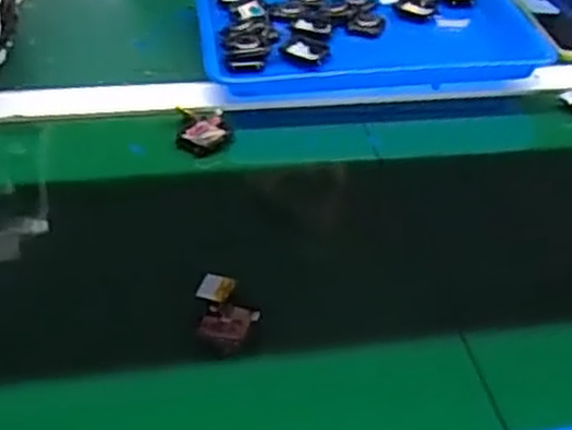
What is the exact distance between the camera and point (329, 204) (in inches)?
48.17

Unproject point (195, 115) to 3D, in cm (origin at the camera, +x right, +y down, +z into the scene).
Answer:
(-7.8, -8.6, 68.8)

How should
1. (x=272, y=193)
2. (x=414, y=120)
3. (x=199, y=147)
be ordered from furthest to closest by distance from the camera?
(x=272, y=193) → (x=414, y=120) → (x=199, y=147)

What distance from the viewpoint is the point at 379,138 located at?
2.286 feet

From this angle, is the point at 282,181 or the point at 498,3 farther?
the point at 282,181

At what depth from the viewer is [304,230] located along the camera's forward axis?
1.226 meters

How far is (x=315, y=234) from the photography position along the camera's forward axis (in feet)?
4.049

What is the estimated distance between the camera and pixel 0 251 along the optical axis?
79.8 cm

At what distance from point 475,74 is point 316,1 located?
7.62 inches

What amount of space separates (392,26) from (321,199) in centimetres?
43.9

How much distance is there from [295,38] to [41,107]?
9.62 inches

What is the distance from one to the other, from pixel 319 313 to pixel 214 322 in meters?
0.783

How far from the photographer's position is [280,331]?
1.240 metres

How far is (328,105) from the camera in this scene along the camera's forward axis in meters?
0.721

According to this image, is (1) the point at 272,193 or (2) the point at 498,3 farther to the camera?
(1) the point at 272,193

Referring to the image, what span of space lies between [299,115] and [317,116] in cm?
1.7

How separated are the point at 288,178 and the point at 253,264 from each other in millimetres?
141

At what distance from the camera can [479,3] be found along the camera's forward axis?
0.861 metres

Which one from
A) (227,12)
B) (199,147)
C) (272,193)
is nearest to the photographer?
(199,147)

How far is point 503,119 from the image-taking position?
0.747 metres

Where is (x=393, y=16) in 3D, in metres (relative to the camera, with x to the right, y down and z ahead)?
(0.113, -0.207, 0.825)

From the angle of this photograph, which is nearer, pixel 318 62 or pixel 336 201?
pixel 318 62

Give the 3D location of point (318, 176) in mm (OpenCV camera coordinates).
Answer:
(50, -59, 1196)
